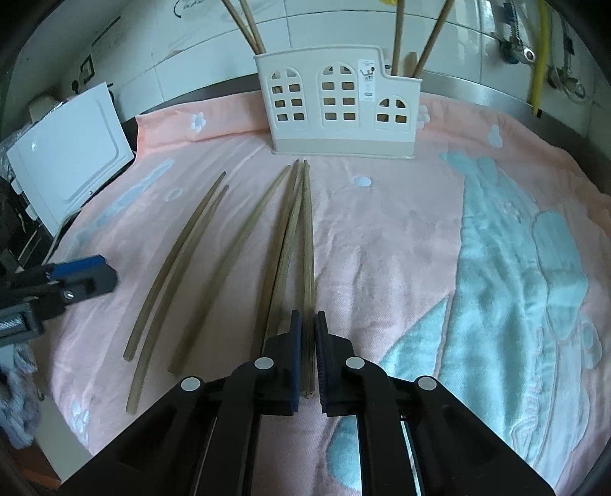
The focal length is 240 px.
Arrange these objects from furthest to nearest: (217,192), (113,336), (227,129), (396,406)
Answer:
1. (227,129)
2. (217,192)
3. (113,336)
4. (396,406)

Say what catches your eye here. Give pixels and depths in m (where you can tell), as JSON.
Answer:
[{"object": "white board-like appliance", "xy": [68, 164]}, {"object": "pink towel", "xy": [382, 229], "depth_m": 0.176}, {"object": "yellow hose", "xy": [540, 57]}, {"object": "white utensil holder", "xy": [339, 106], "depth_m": 0.226}]

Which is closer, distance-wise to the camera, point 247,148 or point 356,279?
point 356,279

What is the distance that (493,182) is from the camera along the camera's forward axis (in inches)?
8.49

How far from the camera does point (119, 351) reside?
0.414 feet

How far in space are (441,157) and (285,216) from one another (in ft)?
0.785

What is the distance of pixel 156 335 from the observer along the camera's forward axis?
0.134 metres

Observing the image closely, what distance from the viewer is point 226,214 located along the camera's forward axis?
0.702ft

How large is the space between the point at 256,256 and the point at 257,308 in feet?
0.148

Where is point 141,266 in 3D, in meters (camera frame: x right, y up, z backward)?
(-0.154, -0.006, -0.183)

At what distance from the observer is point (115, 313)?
15.0 centimetres

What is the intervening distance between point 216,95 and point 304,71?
255 millimetres

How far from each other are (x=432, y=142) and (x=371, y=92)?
157 millimetres

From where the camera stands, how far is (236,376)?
69 millimetres

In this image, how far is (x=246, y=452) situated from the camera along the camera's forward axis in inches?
1.58

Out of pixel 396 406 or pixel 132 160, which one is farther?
pixel 132 160

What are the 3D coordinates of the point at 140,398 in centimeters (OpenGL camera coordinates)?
(-10.5, -8.9, -10.3)

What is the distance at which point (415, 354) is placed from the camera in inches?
4.37
